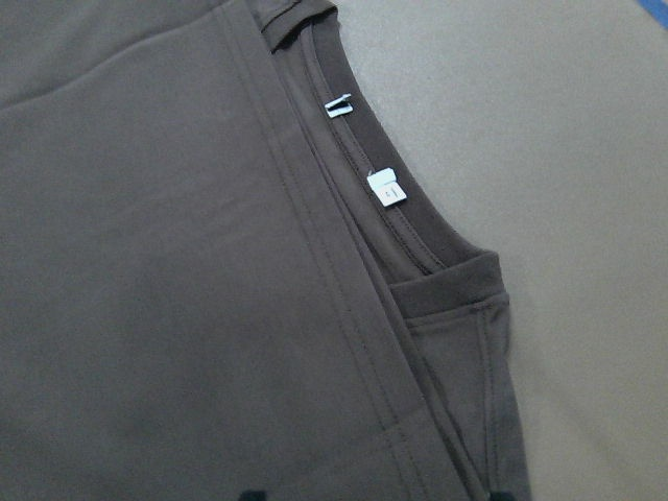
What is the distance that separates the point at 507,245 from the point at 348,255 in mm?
73

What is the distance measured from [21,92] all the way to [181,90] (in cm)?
11.0

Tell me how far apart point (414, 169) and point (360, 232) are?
0.140ft

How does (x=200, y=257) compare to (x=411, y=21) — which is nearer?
(x=200, y=257)

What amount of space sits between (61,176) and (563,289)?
0.882 feet

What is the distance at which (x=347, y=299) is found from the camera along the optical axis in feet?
0.721

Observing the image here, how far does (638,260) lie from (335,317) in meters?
0.133

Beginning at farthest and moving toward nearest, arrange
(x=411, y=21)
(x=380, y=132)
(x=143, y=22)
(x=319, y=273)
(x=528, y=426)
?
(x=143, y=22), (x=411, y=21), (x=380, y=132), (x=319, y=273), (x=528, y=426)

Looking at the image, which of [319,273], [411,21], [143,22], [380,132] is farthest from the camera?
[143,22]

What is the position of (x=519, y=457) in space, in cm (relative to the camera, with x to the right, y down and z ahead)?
(7.2, 8.2, 18.8)

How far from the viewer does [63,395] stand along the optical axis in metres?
0.229

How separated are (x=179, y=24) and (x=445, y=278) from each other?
225mm

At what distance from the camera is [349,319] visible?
0.709ft

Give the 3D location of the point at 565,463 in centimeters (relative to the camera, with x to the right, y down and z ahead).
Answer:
(8.9, 8.3, 18.7)

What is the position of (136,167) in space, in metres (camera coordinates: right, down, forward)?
(-0.110, -0.045, 0.267)

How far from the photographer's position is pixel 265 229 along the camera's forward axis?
0.240m

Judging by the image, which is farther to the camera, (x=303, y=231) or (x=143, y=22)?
(x=143, y=22)

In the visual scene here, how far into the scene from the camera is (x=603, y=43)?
243mm

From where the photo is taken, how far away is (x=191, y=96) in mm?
277

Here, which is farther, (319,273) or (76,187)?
(76,187)

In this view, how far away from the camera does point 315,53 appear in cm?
27.0

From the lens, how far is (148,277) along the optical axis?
0.797 ft

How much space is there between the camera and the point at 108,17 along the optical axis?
0.309m
